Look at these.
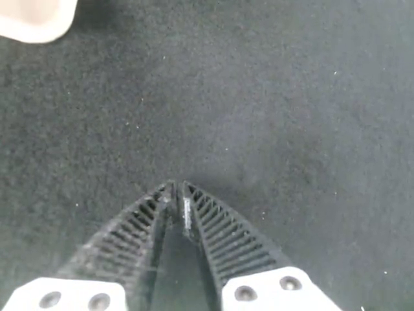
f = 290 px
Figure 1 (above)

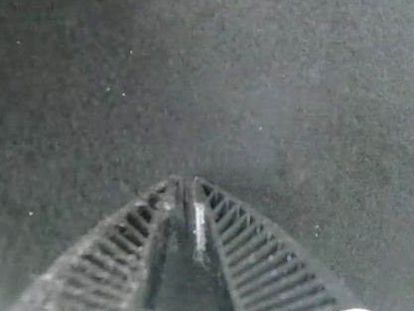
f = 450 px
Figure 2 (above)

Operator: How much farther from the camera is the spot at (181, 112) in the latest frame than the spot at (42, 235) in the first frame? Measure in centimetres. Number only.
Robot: 2.4
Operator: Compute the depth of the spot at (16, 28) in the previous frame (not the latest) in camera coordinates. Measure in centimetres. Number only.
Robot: 13.9
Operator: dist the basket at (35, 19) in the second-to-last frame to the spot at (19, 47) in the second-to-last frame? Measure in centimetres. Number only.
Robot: 1.5
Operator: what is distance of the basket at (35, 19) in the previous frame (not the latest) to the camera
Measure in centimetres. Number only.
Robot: 14.1
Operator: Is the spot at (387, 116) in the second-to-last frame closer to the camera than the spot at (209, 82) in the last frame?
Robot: no
